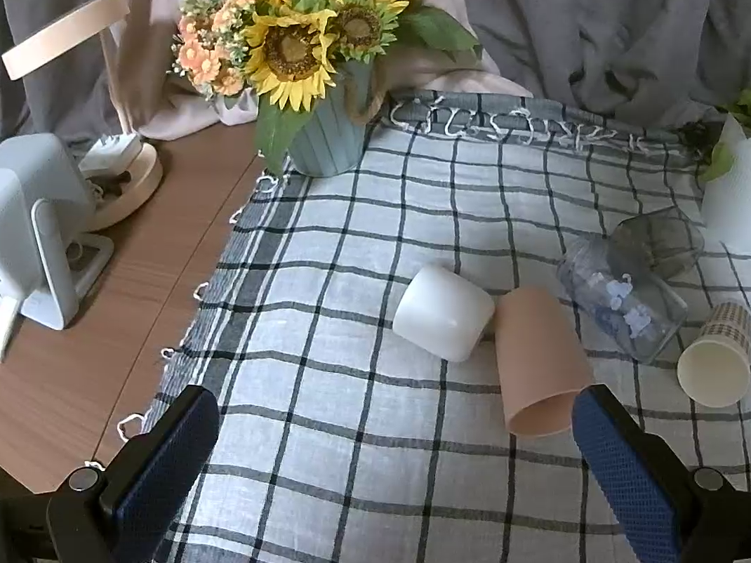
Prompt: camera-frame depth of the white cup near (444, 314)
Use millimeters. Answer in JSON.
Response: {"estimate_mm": 320}

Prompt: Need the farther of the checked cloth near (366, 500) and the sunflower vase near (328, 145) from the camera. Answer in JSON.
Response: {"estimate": "sunflower vase"}

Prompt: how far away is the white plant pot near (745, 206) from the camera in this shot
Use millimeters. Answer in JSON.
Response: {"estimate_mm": 380}

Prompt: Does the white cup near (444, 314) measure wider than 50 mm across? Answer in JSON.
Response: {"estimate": true}

